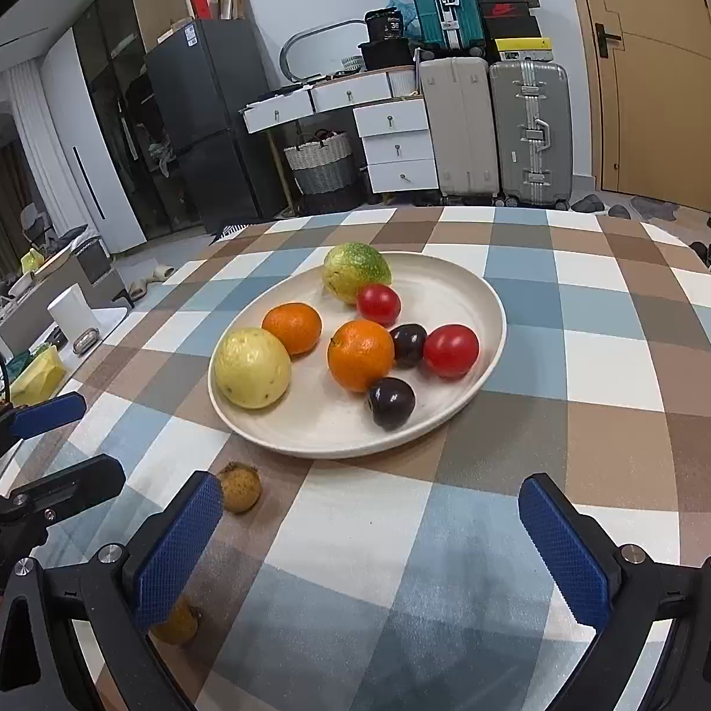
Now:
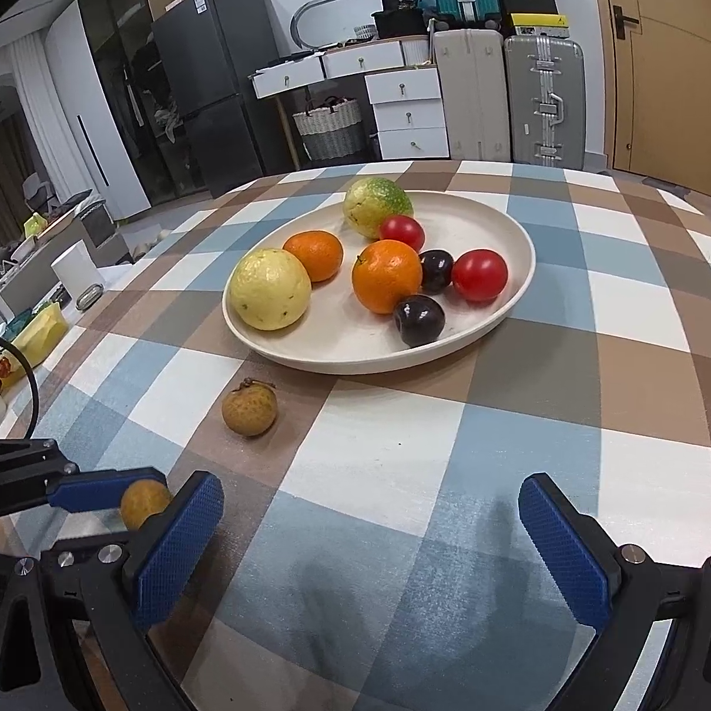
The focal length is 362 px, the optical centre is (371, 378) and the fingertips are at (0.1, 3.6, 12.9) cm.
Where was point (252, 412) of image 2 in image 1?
[237, 494]
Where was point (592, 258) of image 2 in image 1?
[569, 314]
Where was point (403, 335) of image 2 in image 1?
[375, 418]
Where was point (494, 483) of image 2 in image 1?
[457, 559]
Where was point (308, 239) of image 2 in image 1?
[287, 313]
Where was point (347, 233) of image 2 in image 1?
[327, 299]
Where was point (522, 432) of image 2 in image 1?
[486, 508]
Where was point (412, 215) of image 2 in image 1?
[389, 281]
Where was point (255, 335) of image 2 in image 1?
[240, 413]
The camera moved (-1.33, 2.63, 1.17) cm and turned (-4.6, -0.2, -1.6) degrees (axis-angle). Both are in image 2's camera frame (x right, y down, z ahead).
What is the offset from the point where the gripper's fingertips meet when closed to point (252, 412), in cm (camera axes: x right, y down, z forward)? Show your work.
Match in image 1: (237, 494)
Lens distortion: too large to triangulate
Depth ≈ 15.6 cm
Right of the camera ≈ -5.4 cm
Down from the camera ≈ 1.5 cm
Offset = (right, down, depth) - fingertips = (-5.4, 1.5, 15.6) - (0.1, 3.6, 12.9) = (-5.5, -2.1, 2.7) cm
Between the fingers? no
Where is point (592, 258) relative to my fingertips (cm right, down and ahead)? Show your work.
Match in image 1: (569, 314)
Lens distortion: too large to triangulate
Depth ≈ 21.7 cm
Right of the camera ≈ 16.1 cm
Down from the camera ≈ -8.8 cm
Offset = (right, down, depth) - fingertips = (16.1, -8.8, 21.7) - (0.1, 3.6, 12.9) = (16.0, -12.4, 8.8) cm
Between the fingers? no
